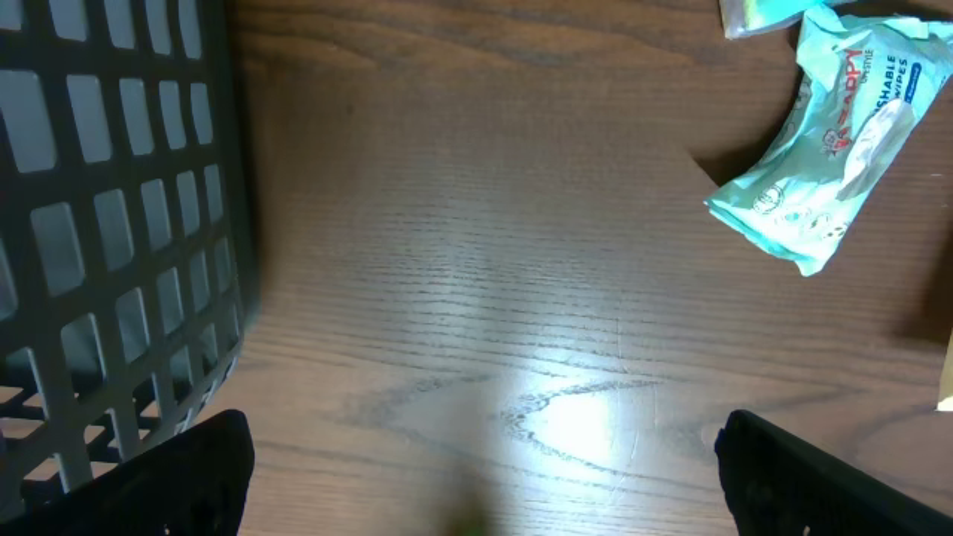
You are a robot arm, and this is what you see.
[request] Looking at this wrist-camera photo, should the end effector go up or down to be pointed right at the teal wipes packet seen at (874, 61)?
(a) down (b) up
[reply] (b) up
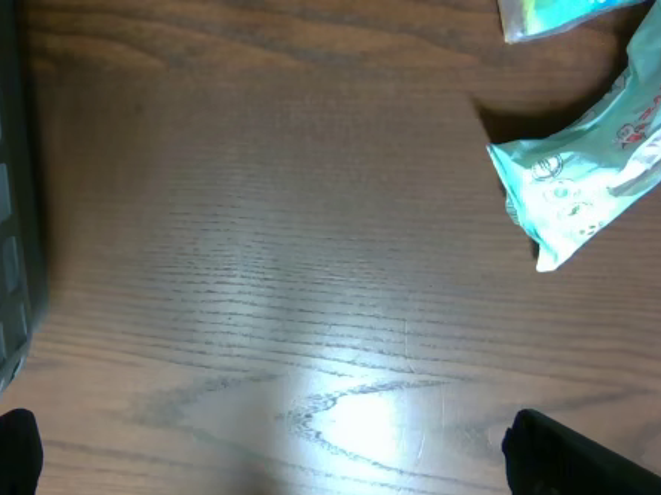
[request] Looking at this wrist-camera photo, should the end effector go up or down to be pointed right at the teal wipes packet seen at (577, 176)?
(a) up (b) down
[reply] (a) up
